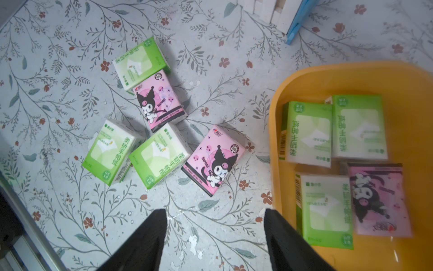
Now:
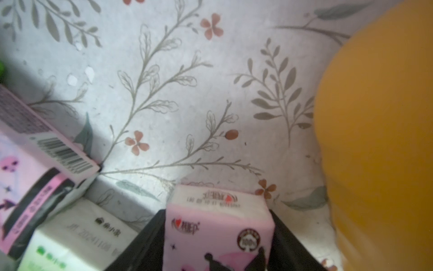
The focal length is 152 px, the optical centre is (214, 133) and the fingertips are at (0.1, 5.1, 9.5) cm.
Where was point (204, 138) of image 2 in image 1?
[231, 118]
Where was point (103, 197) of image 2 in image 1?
[182, 128]
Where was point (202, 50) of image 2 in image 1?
[240, 88]
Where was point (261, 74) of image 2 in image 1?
[258, 102]
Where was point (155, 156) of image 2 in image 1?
[210, 119]
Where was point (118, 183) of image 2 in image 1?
[190, 125]
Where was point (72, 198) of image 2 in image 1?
[177, 120]
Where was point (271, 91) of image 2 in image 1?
[261, 109]
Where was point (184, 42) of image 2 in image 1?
[234, 83]
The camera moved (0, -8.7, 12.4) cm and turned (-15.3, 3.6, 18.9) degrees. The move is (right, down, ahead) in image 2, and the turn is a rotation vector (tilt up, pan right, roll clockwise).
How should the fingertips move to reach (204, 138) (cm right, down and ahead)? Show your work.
Match in image 1: (231, 118)
Lens distortion: small
With the camera's turn undone = (231, 118) rotated by (15.3, -3.6, -18.9) degrees = (209, 72)
Parallax in y = 72 − 138 = -66 px
Pixels from centre = 72 − 133 = -61 px
Depth = (focal length × move down − pixels from centre × move ahead) ÷ parallax = (152 × (-8.7) − (-61) × 12.4) ÷ (-66) = (-1322.4 − (-756.4)) ÷ (-66) = -566 ÷ (-66) = 8.6 cm
Right of the camera = (x − centre x) × depth ÷ focal length = (204 − 214) × 8.6 ÷ 152 = -0.6 cm
Down from the camera = (y − centre y) × depth ÷ focal length = (138 − 133) × 8.6 ÷ 152 = 0.3 cm
Offset = (right, down, depth) − fingertips = (-0.6, 0.3, 8.6) − (0.1, 5.1, 9.5) = (-0.7, -4.8, -0.9) cm
If I closed now, would that point be between the fingertips? no
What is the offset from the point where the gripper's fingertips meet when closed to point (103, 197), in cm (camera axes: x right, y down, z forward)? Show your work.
Match in image 1: (182, 128)
Lens distortion: small, but non-square pixels can throw off triangulation
Estimated depth ≈ 10.1 cm
Right of the camera ≈ -7.4 cm
Down from the camera ≈ 4.0 cm
Offset = (right, down, depth) − fingertips = (-7.4, 4.0, 10.1) − (0.1, 5.1, 9.5) = (-7.5, -1.1, 0.6) cm
If I closed now, would that point be between the fingertips? no
